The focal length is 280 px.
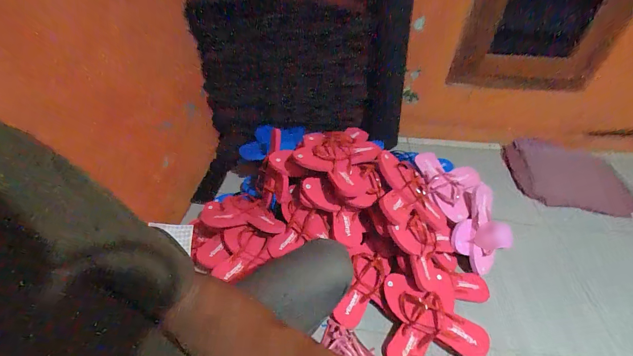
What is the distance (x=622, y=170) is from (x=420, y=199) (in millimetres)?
942

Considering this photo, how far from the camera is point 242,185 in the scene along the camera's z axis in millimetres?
890

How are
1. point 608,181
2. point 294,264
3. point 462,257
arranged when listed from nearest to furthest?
point 294,264 → point 462,257 → point 608,181

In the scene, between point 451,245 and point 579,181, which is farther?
point 579,181

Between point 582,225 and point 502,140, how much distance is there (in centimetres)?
46.0

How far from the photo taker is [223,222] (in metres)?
0.742

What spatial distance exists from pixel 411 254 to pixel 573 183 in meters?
0.950

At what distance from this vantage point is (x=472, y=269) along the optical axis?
30.43 inches

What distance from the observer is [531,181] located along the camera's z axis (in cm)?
115.1

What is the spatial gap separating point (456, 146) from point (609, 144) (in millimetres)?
535

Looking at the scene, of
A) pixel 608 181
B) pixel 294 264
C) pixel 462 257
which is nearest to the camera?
pixel 294 264

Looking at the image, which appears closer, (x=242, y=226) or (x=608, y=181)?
(x=242, y=226)

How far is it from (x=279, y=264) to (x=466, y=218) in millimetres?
593

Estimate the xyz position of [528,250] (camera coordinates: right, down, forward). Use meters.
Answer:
(0.839, 0.286, 1.096)

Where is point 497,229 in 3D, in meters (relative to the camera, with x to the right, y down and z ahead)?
(0.502, 0.143, 0.769)

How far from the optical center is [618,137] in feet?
3.470

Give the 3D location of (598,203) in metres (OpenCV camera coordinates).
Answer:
(1.109, 0.099, 1.092)

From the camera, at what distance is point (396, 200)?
67.0cm

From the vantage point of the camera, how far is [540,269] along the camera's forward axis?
1067mm

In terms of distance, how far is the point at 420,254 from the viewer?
66.0cm

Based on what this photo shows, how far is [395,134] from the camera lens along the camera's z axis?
1.115m

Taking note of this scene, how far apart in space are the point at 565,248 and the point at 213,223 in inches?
48.76
